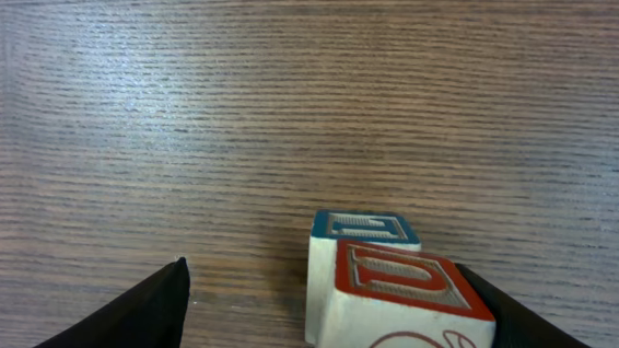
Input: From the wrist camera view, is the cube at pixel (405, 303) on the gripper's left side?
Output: no
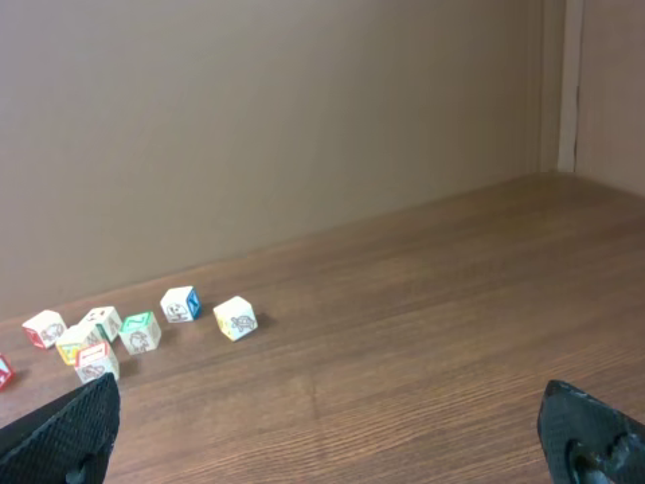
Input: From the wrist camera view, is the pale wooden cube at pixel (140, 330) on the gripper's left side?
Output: yes
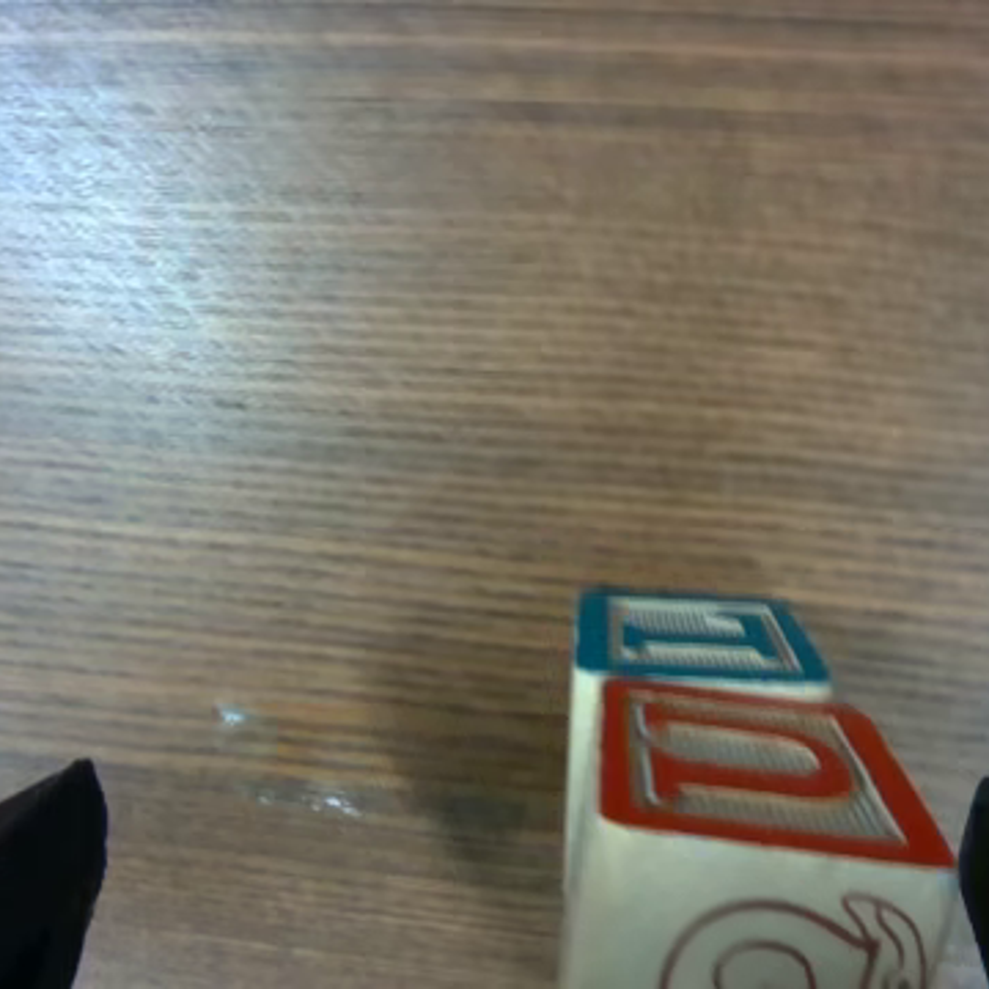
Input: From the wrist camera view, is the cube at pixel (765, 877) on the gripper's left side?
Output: no
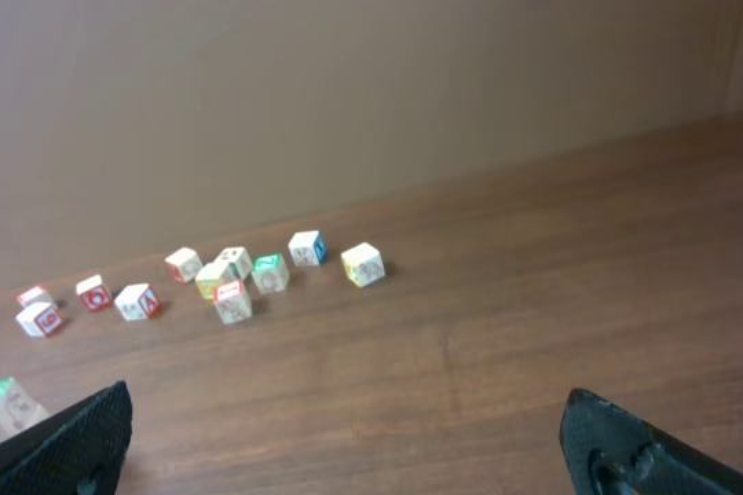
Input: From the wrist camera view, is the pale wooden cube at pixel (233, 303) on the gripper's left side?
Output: yes
